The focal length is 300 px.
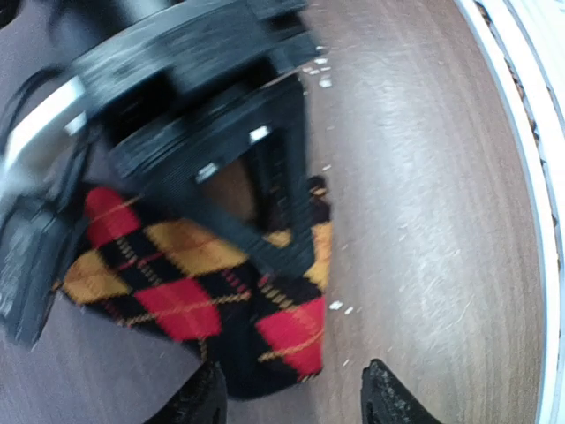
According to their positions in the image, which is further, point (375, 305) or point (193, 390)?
point (375, 305)

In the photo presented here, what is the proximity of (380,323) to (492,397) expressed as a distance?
0.10 metres

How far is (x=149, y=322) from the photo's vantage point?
0.14m

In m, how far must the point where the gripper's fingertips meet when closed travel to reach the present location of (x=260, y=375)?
0.04

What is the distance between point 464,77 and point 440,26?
0.123 feet

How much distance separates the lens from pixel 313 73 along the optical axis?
148mm

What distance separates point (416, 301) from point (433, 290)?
0.01 metres

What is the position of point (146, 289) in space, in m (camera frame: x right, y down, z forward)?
(-0.077, 0.037, 0.146)

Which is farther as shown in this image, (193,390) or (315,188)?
(315,188)

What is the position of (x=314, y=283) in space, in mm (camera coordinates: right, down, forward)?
(11, 28, 130)

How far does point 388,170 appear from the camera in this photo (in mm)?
142

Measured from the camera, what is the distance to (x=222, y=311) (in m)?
0.14

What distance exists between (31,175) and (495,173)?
0.676 feet

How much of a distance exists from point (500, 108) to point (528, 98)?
2.7 cm

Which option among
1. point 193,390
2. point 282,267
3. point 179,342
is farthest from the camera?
point 179,342

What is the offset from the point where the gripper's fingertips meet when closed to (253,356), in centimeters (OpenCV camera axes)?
(-1.8, 1.1, 3.6)

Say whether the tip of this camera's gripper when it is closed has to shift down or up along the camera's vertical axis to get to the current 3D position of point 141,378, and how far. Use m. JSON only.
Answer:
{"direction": "down", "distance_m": 0.045}

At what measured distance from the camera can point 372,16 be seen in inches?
5.74

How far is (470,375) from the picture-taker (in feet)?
0.44

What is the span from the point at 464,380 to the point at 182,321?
16.1cm

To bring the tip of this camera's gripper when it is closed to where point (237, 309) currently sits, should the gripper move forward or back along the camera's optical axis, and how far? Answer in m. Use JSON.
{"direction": "forward", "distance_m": 0.044}

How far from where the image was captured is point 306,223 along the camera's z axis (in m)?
0.12

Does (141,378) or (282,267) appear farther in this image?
(141,378)

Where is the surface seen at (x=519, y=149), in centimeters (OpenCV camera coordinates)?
(13.4, -4.1, 13.5)

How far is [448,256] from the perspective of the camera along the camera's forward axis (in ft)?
0.45

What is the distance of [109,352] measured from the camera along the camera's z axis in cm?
15.4

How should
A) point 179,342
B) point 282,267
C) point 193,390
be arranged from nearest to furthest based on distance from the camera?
point 193,390 < point 282,267 < point 179,342
